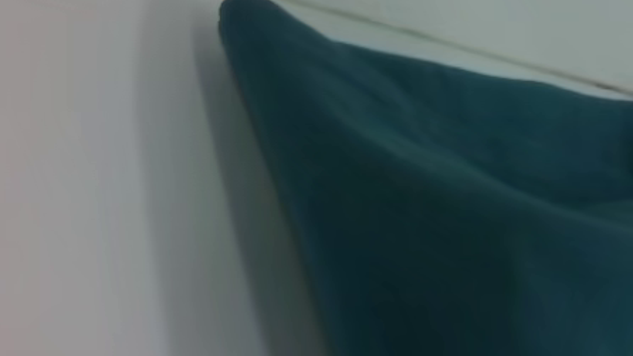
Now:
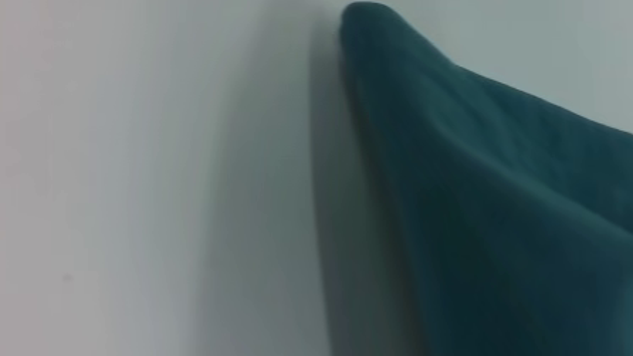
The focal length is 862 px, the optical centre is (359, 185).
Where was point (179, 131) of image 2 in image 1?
out of view
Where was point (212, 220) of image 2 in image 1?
out of view
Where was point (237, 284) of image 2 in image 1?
out of view
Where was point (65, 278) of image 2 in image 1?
out of view
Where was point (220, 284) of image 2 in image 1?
out of view
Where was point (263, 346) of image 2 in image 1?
out of view
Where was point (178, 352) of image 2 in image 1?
out of view
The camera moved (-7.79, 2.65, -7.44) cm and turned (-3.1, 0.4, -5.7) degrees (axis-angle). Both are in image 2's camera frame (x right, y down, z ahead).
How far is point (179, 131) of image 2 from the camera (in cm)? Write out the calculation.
In image 1: out of view, so can't triangulate
Depth ~ 22.8 cm
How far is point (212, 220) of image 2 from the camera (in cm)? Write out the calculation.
In image 1: out of view, so can't triangulate
Depth ~ 22.2 cm
